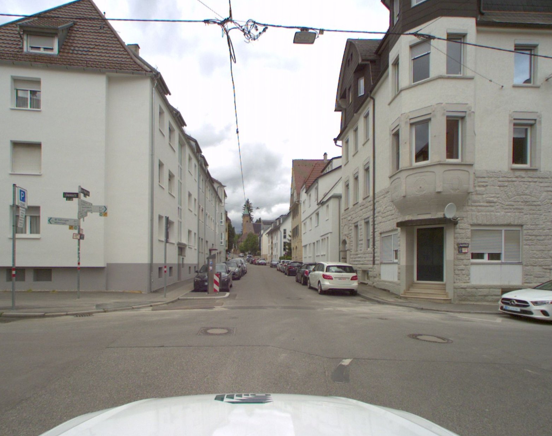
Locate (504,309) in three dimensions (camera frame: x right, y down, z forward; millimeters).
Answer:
(7297, 2983, 11737)

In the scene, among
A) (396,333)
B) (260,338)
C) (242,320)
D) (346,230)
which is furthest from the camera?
(346,230)

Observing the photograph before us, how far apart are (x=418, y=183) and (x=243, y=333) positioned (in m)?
10.9

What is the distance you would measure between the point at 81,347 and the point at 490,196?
15.7 meters

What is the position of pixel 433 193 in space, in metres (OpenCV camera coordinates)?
(6.08, -0.88, 14.54)

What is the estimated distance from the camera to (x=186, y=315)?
8924 millimetres

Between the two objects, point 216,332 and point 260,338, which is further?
point 216,332

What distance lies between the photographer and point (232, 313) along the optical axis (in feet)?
30.5

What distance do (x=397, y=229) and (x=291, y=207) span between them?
4283cm

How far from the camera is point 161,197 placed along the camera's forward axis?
17631 millimetres

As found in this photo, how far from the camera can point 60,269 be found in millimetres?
14208

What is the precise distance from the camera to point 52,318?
833cm

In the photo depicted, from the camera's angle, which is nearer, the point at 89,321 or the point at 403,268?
the point at 89,321

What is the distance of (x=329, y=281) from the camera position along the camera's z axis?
1604 cm

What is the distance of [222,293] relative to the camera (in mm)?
14404

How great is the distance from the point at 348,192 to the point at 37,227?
19891 millimetres

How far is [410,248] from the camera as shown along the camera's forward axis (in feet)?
51.4

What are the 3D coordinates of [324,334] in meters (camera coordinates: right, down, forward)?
(0.99, 2.41, 7.11)

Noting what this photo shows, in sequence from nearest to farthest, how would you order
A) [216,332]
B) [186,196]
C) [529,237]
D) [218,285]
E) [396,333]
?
[216,332] → [396,333] → [218,285] → [529,237] → [186,196]

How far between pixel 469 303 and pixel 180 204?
17.6 meters

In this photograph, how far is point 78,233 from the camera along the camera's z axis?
14.4 metres

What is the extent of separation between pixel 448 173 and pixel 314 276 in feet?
24.3

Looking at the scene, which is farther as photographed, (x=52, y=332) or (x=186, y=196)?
(x=186, y=196)
